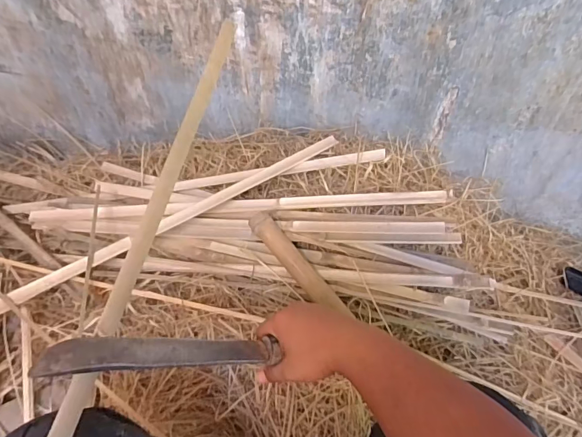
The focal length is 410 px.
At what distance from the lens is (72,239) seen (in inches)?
37.15

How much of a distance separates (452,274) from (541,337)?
0.263 m

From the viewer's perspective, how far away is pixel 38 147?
113.7cm

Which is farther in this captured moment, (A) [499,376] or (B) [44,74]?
(B) [44,74]

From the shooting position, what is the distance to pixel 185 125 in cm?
48.8

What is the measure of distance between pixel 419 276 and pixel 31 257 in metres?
0.809

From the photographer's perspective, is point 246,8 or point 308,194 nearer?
point 246,8

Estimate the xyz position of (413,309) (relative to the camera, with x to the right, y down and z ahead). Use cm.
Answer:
(23.4, 17.4, 77.3)

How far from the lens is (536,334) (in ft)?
2.711

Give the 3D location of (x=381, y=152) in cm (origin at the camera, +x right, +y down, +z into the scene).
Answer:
(18.4, -13.3, 81.7)

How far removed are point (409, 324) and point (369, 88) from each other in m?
0.469

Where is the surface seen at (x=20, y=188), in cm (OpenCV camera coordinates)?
(-70.3, -7.8, 113.5)

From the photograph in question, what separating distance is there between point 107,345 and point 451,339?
2.132ft

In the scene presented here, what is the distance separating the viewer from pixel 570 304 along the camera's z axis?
0.857 meters

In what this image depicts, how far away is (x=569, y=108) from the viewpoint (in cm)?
74.6

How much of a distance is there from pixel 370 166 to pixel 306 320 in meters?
0.479

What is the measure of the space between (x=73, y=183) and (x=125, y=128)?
19.8 centimetres

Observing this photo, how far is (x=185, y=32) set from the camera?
80.2 cm

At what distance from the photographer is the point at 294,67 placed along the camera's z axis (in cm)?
81.4

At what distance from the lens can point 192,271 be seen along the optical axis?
86.0 centimetres
